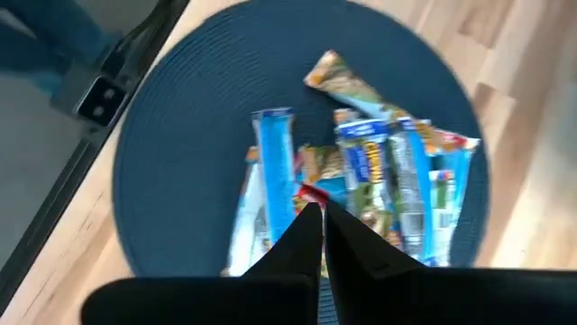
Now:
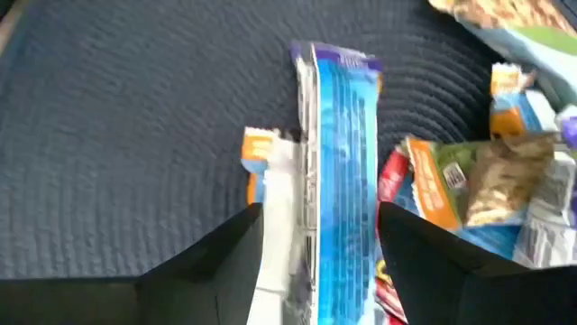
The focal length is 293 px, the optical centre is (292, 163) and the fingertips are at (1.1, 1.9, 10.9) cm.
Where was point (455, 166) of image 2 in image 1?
[320, 156]
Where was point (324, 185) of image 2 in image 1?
[264, 167]
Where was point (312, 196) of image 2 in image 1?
[260, 172]
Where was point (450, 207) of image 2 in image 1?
[315, 171]
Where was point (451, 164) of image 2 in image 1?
[319, 156]
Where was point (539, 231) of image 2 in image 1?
[348, 178]
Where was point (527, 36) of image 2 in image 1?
[349, 95]
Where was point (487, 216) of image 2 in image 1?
[329, 173]
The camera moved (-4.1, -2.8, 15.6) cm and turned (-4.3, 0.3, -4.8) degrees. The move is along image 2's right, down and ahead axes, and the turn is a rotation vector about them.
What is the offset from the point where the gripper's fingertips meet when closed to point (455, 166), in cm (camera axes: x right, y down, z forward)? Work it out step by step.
Match in image 1: (320, 156)
Lens distortion: small
Corrected for the turn = (320, 156) rotated by (4.3, -0.3, 4.8) degrees = (320, 136)
Shift in x = 320 - 455 = -135 px
Pixels from centre = 320 - 292 = 28 px
Depth = (focal length × move right - pixels from centre × move ahead) / shift = (293 × (-4.1) - 28 × 15.6) / (-135) = (-1201.3 - 436.8) / (-135) = -1638.1 / (-135) = 12.1 cm
Right of the camera = (x - centre x) × depth / focal length = (455 - 292) × 12.1 / 293 = 6.7 cm
Down from the camera = (y - centre y) × depth / focal length = (166 - 163) × 12.1 / 293 = 0.1 cm
Offset = (right, down, depth) - fingertips = (6.7, 0.1, 12.1) - (1.1, 1.9, 10.9) = (5.6, -1.8, 1.2) cm
Between the fingers? no
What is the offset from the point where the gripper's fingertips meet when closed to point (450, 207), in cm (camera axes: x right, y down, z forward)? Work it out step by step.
Match in image 1: (315, 171)
Lens distortion: small
Corrected for the turn = (315, 171) rotated by (4.3, -0.3, 4.8) degrees = (314, 151)
Shift in x = 314 - 450 = -136 px
Pixels from centre = 314 - 292 = 22 px
Depth = (focal length × move right - pixels from centre × move ahead) / shift = (293 × (-4.1) - 22 × 15.6) / (-136) = (-1201.3 - 343.2) / (-136) = -1544.5 / (-136) = 11.4 cm
Right of the camera = (x - centre x) × depth / focal length = (450 - 292) × 11.4 / 293 = 6.1 cm
Down from the camera = (y - centre y) × depth / focal length = (207 - 163) × 11.4 / 293 = 1.7 cm
Offset = (right, down, depth) - fingertips = (6.1, 1.7, 11.4) - (1.1, 1.9, 10.9) = (5.0, -0.2, 0.5) cm
Between the fingers? no
